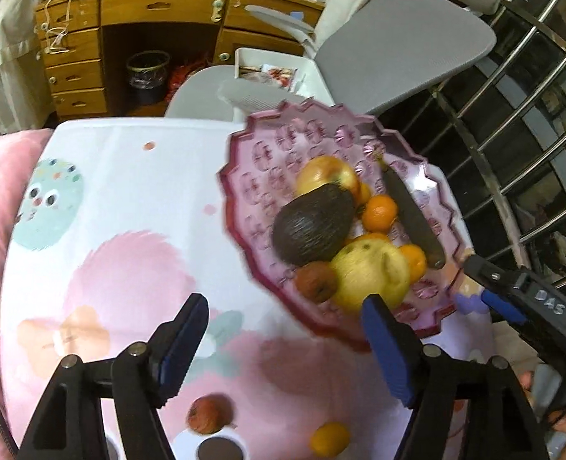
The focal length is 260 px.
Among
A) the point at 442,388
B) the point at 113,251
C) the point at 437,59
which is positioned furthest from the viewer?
the point at 437,59

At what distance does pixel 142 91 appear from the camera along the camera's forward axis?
1.038 metres

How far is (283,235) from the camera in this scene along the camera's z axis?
0.632ft

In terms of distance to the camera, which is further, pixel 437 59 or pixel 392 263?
pixel 437 59

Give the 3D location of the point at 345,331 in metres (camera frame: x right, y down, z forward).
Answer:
(0.044, 0.072, 0.168)

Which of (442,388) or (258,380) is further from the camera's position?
(258,380)

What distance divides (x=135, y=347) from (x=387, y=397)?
0.847 ft

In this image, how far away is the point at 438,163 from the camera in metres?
0.586

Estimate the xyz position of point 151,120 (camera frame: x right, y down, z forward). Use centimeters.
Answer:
(-17.0, -14.3, 28.3)

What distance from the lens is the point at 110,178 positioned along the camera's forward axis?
0.232m

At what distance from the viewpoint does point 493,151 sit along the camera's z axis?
1.387 ft

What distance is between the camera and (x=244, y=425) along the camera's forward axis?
172mm

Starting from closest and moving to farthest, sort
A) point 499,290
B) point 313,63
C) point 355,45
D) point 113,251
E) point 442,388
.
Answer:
point 442,388 < point 499,290 < point 113,251 < point 355,45 < point 313,63

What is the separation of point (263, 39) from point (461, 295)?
0.990m

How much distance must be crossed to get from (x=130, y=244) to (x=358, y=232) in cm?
24.5

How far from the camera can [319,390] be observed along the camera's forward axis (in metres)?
0.204

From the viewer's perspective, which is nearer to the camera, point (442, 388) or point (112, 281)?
point (442, 388)

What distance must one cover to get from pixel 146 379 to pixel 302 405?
18.1 cm

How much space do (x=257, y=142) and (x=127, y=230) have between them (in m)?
0.153

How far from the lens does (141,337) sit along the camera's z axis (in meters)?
0.180

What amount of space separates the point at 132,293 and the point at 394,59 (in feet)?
1.943

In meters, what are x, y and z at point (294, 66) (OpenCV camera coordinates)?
(0.037, -0.515, 0.693)

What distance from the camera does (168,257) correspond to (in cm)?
21.9
